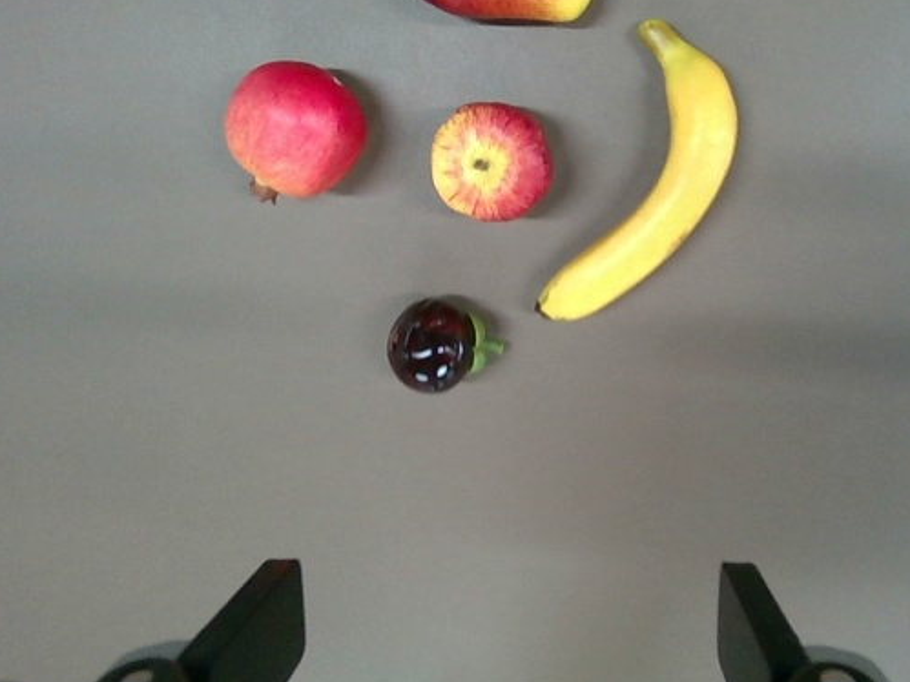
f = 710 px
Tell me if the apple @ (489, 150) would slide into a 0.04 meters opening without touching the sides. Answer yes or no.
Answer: No.
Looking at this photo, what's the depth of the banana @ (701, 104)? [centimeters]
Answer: Maybe 40.4 centimeters.
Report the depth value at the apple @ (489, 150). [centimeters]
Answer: Its depth is about 39.5 centimeters.
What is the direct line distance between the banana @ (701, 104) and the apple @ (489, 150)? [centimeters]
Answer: 12.4 centimeters or so.
